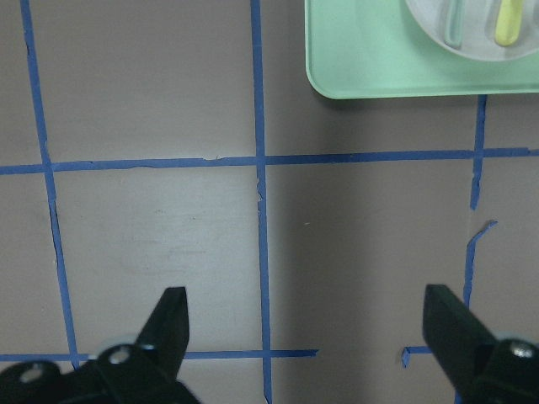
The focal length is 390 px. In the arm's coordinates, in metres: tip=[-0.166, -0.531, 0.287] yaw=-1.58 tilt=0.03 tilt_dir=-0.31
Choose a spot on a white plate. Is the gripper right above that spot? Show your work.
White plate: pixel (480, 46)
Where the gripper would land: (289, 190)
Error right in the picture: about 0.202 m
Error up in the picture: about 0.150 m
Picture right, in the arm's axes = (cos(yaw), sin(yaw)) = (cos(-1.58), sin(-1.58)) = (-0.009, -1.000)
Picture up, in the arm's axes = (-sin(yaw), cos(yaw)) = (1.000, -0.009)
Move = error right * picture right + error up * picture up = 0.202 * (-0.009, -1.000) + 0.150 * (1.000, -0.009) = (0.148, -0.203) m
Goal = tip + move = (-0.166, -0.531) + (0.148, -0.203) = (-0.018, -0.734) m
Length of the move = sqrt(0.148^2 + (-0.203)^2) = 0.251 m
Lined up (within 0.02 m)? 0.251 >= 0.02, so no
